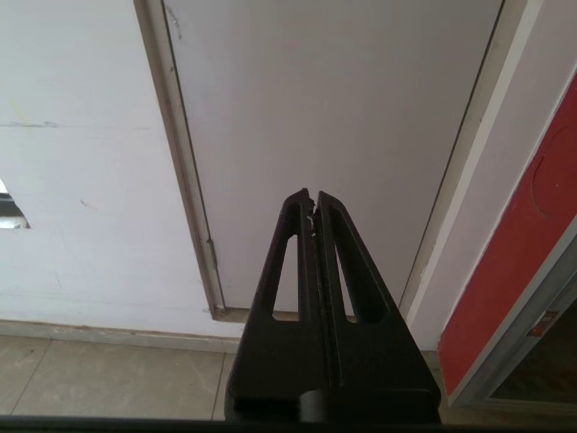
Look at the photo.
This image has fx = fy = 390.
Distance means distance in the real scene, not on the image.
how far apart point <506, 26> and point <525, 391> 79.4 centimetres
Is point <264, 221> nearer the camera than point <84, 124> is? (Y/N) N
Which has the larger distance to the camera, point <525, 391> or point <245, 104>? point <525, 391>
